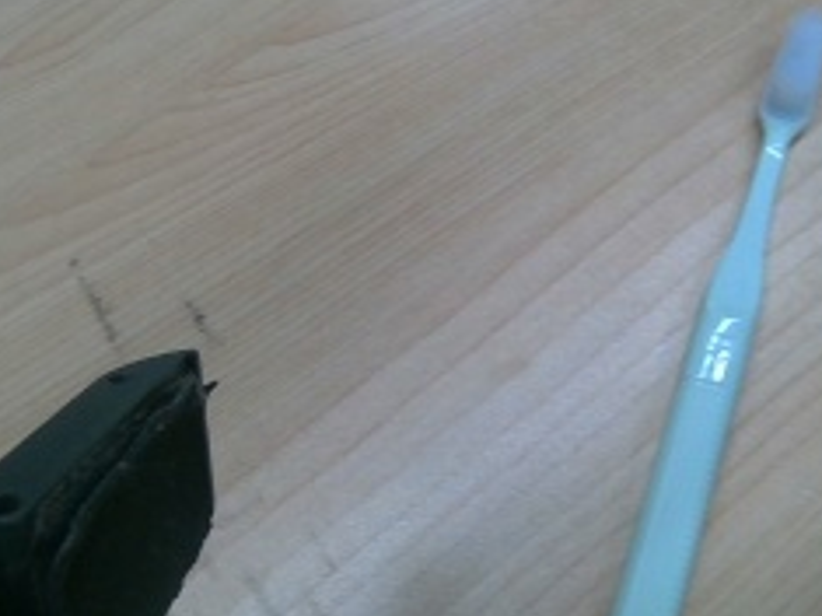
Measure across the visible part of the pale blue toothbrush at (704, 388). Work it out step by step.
Real size ≈ 1.2 cm
Endpoints: (681, 382), (735, 397)
Apparent size = sqrt((735 - 681)^2 + (397 - 382)^2) = 56 px
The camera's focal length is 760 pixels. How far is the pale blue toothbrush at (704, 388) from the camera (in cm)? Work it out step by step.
Distance from the camera = focal length * real size / apparent size = 760 * 1.2 / 56 = 16.3 cm
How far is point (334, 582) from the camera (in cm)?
16.4
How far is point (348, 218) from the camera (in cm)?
19.8
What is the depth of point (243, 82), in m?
0.220
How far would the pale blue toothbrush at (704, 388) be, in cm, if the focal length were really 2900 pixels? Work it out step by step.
Distance from the camera = focal length * real size / apparent size = 2900 * 1.2 / 56 = 62.1 cm
